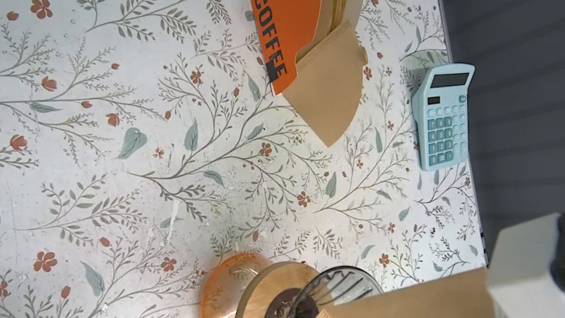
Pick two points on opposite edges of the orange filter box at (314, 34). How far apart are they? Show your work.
Physical span ≈ 10.5 cm
Edges: (260, 36), (355, 33)
Span in pixels = √((355 - 260)² + (36 - 33)²) = 95 px
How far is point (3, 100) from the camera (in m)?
0.279
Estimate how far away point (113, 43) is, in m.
0.323
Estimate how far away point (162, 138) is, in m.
0.343
